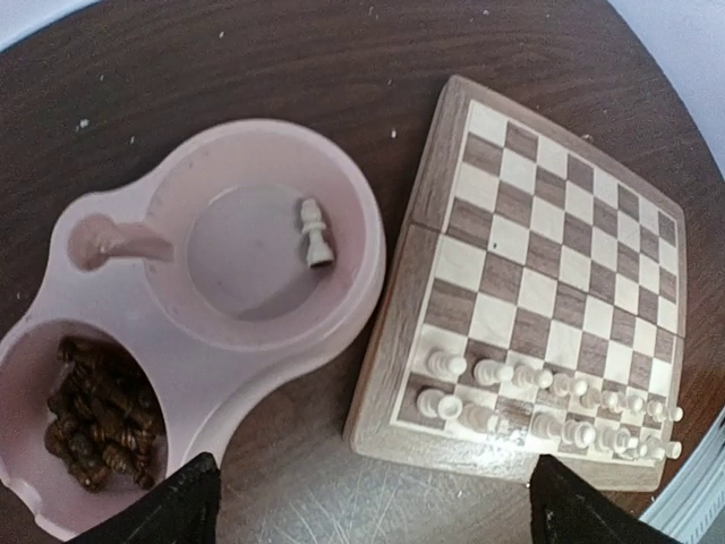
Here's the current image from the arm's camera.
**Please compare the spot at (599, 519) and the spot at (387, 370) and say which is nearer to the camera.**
The spot at (599, 519).

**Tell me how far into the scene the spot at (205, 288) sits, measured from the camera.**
~21.8 cm.

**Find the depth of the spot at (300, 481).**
~21.4 cm.

